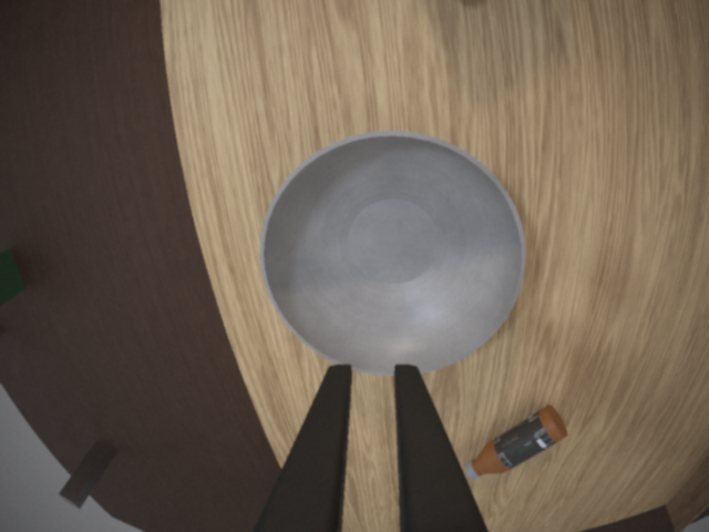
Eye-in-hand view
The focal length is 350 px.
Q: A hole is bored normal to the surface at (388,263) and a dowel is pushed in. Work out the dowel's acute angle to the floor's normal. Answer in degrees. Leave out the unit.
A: 0
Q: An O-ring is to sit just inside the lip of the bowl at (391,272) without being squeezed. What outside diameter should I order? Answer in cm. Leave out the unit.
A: 21
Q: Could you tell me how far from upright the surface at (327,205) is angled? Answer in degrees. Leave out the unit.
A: 59
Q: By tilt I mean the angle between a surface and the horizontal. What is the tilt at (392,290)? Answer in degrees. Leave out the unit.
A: 26
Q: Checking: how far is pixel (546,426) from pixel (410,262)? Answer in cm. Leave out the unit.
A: 28
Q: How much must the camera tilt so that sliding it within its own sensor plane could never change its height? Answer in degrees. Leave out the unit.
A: 26
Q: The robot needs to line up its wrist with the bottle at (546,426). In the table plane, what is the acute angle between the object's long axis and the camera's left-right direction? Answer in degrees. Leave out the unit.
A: 49
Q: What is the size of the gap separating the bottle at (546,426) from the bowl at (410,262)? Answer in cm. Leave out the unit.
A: 19
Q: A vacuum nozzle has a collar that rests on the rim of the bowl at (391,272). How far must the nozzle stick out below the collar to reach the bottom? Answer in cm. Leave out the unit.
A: 6
